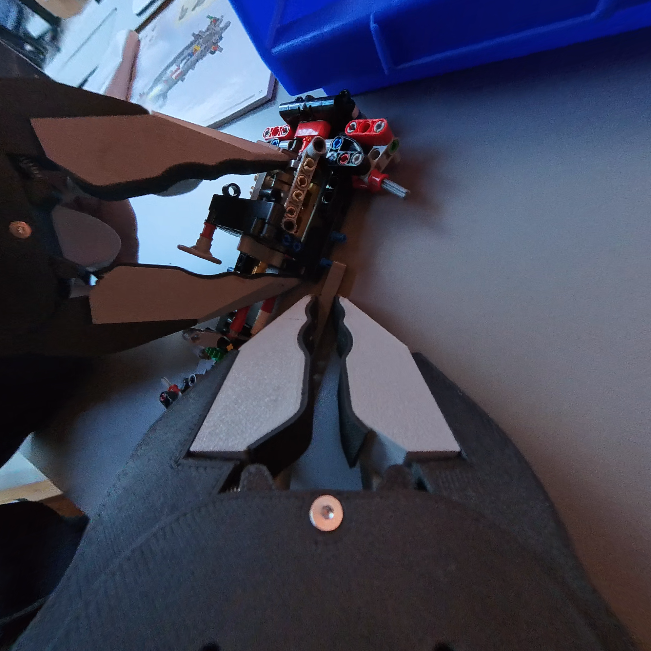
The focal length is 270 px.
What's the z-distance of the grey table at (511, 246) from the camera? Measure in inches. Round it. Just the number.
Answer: 5
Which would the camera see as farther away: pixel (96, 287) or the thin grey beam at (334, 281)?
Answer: thin grey beam at (334, 281)
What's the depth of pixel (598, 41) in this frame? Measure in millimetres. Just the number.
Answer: 112
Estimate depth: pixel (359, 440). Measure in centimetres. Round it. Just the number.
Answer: 7
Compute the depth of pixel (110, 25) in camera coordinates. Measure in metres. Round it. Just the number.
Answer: 0.44
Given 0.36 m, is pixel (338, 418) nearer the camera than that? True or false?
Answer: true
